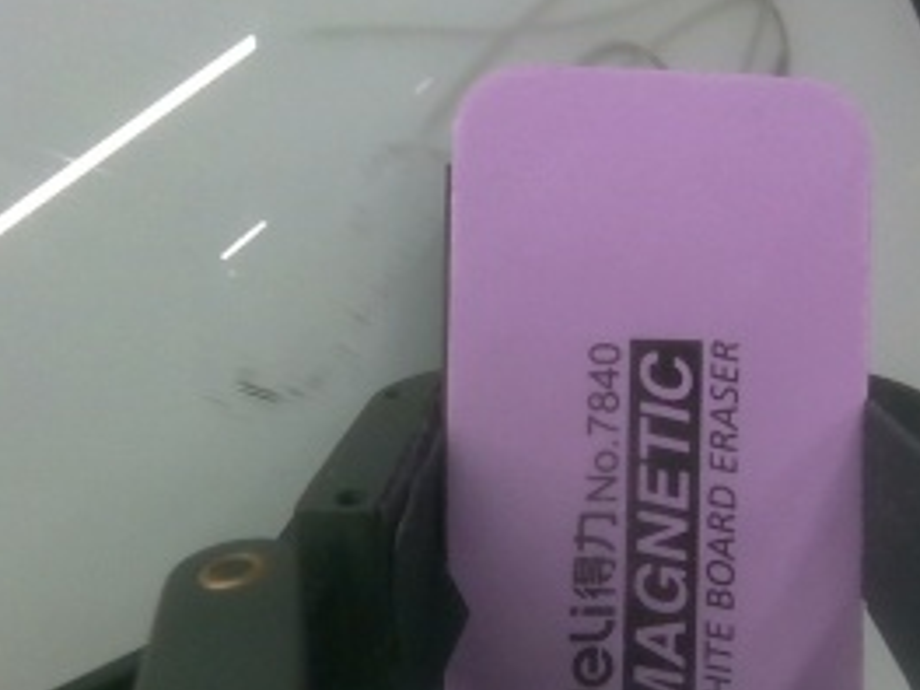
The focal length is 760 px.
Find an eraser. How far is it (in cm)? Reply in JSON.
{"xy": [659, 292], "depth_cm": 8.0}
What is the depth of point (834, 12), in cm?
16.2
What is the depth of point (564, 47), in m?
0.124
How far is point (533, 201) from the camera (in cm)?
7.8
